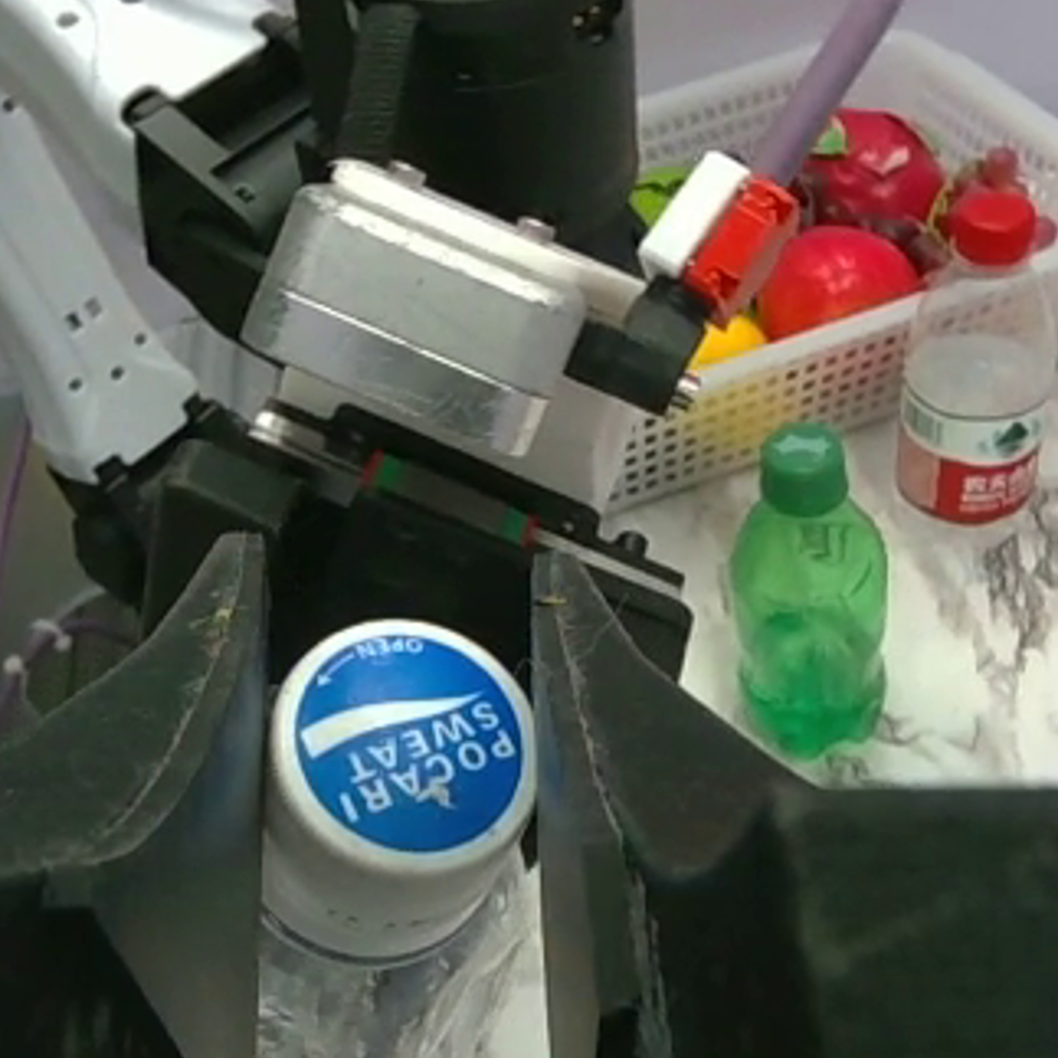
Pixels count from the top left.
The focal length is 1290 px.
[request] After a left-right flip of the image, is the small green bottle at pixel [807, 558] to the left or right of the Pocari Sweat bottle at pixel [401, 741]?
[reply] Left.
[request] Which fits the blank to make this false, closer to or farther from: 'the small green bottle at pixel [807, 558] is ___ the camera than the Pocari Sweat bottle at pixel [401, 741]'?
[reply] Closer to.
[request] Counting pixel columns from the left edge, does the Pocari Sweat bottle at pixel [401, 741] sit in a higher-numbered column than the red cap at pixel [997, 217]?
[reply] No.
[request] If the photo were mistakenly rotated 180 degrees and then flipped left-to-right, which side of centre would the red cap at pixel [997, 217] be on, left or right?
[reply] Right.
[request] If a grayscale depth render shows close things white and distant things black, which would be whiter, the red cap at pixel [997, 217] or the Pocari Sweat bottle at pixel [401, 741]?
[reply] The Pocari Sweat bottle.
